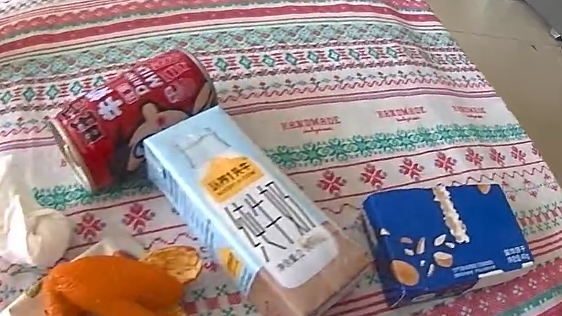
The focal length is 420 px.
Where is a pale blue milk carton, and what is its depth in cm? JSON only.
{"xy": [243, 214], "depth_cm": 18.6}
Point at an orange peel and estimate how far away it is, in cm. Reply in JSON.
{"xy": [120, 297], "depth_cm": 16.7}
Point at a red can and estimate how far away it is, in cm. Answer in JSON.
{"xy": [133, 118], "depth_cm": 20.1}
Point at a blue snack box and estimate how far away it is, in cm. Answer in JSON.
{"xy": [443, 242], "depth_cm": 21.0}
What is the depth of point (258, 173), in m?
0.199
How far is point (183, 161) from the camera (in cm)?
19.8
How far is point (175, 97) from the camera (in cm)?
21.3
